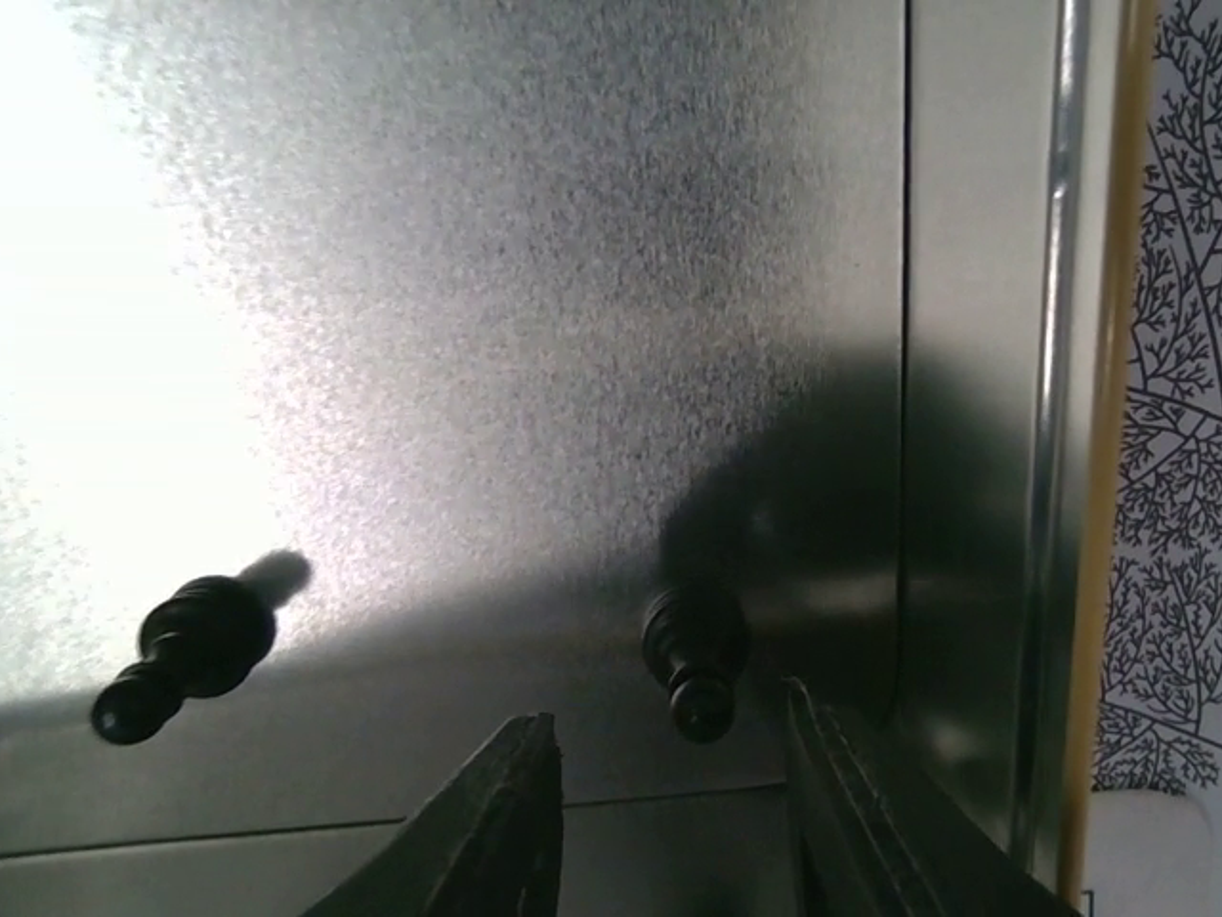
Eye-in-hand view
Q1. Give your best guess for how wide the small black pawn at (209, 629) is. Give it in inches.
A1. About 0.5 in across.

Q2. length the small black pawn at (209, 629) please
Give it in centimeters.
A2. Best guess, 2.7 cm.

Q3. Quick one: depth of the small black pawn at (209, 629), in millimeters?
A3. Roughly 113 mm from the viewpoint.

